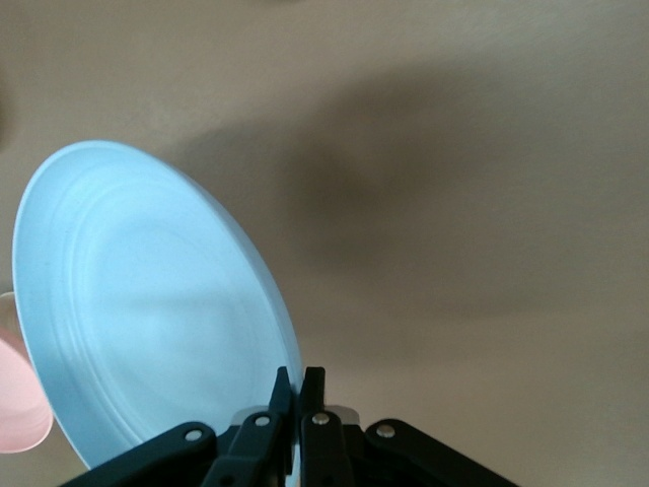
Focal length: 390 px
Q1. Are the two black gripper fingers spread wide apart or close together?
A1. The gripper fingers are close together, with their tips nearly touching.

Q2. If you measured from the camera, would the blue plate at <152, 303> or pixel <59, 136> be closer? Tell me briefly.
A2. The blue plate at <152, 303>, by the look of it.

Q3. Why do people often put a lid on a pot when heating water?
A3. A lid keeps heat in, so the water boils sooner.

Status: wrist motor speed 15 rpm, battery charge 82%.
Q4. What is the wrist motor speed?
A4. 15 rpm

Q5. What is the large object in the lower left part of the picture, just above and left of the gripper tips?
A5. It is a light blue plate.

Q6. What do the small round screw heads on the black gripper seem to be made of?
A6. They seem to be made of shiny metal.

